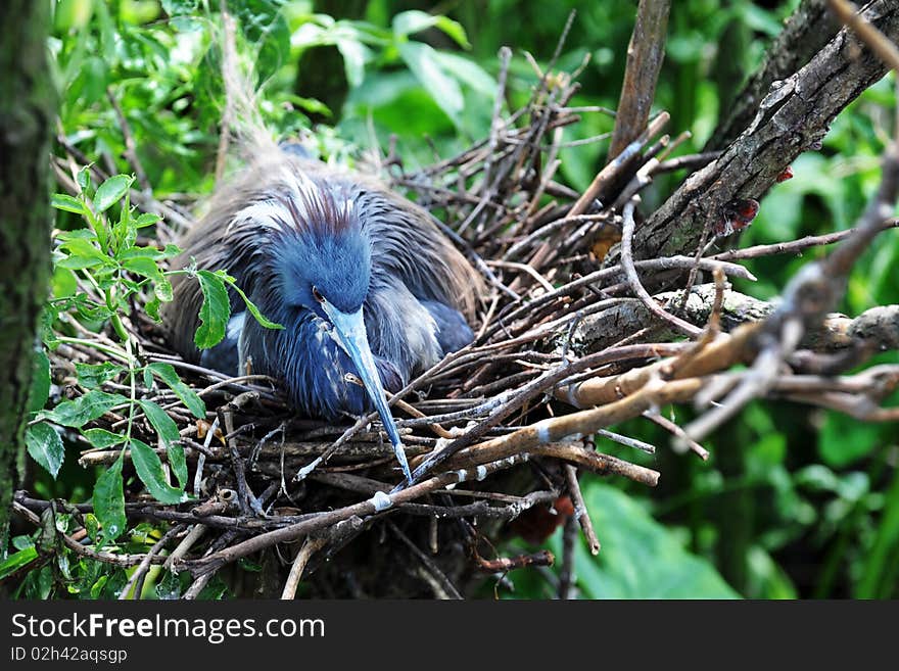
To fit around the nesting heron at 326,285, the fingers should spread 5.5 in.
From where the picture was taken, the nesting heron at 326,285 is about 25.6 in away.
